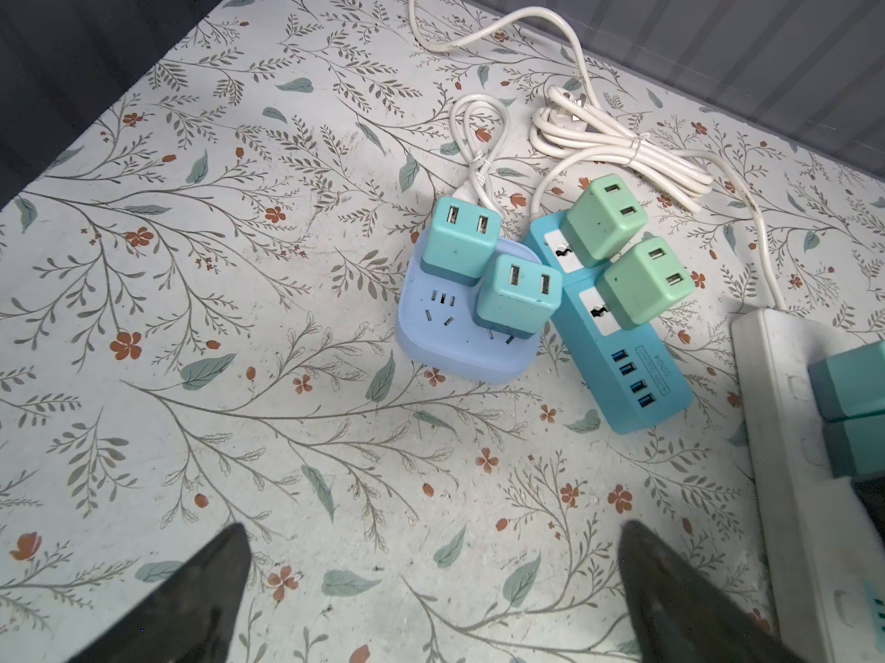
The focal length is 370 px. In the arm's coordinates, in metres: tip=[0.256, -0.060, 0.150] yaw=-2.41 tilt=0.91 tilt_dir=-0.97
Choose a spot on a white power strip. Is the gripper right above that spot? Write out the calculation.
White power strip: at (821, 540)
Where the gripper would land: (390, 529)
Gap right in the image ≈ 0.260 m
Gap up in the image ≈ -0.009 m
Image right, in the arm's axes = (cos(yaw), sin(yaw)) = (cos(-2.41), sin(-2.41)) = (-0.744, -0.668)
Image up, in the arm's axes = (-sin(yaw), cos(yaw)) = (0.668, -0.744)
Move = gap right × image right + gap up × image up = 0.260 × (-0.744, -0.668) + (-0.009) × (0.668, -0.744) = (-0.199, -0.167) m
Target = tip + move = (0.256, -0.060) + (-0.199, -0.167) = (0.057, -0.227) m
Distance to move = √((-0.199)² + (-0.167)²) = 0.260 m
Lined up (within 0.02 m)? 0.260 ≥ 0.02, so no
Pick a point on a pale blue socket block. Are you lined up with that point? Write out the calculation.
Pale blue socket block: at (519, 298)
Where the gripper would land: (390, 529)
Gap right in the image ≈ 0.061 m
Gap up in the image ≈ 0.108 m
Image right, in the arm's axes = (cos(yaw), sin(yaw)) = (cos(-2.41), sin(-2.41)) = (-0.744, -0.668)
Image up, in the arm's axes = (-sin(yaw), cos(yaw)) = (0.668, -0.744)
Move = gap right × image right + gap up × image up = 0.061 × (-0.744, -0.668) + 0.108 × (0.668, -0.744) = (0.027, -0.121) m
Target = tip + move = (0.256, -0.060) + (0.027, -0.121) = (0.283, -0.181) m
Distance to move = √(0.027² + (-0.121)²) = 0.124 m
Lined up (within 0.02 m)? 0.124 ≥ 0.02, so no
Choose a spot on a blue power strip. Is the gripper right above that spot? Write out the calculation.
Blue power strip: at (637, 383)
Where the gripper would land: (390, 529)
Gap right in the image ≈ 0.160 m
Gap up in the image ≈ 0.081 m
Image right, in the arm's axes = (cos(yaw), sin(yaw)) = (cos(-2.41), sin(-2.41)) = (-0.744, -0.668)
Image up, in the arm's axes = (-sin(yaw), cos(yaw)) = (0.668, -0.744)
Move = gap right × image right + gap up × image up = 0.160 × (-0.744, -0.668) + 0.081 × (0.668, -0.744) = (-0.065, -0.167) m
Target = tip + move = (0.256, -0.060) + (-0.065, -0.167) = (0.191, -0.227) m
Distance to move = √((-0.065)² + (-0.167)²) = 0.179 m
Lined up (within 0.02 m)? 0.179 ≥ 0.02, so no
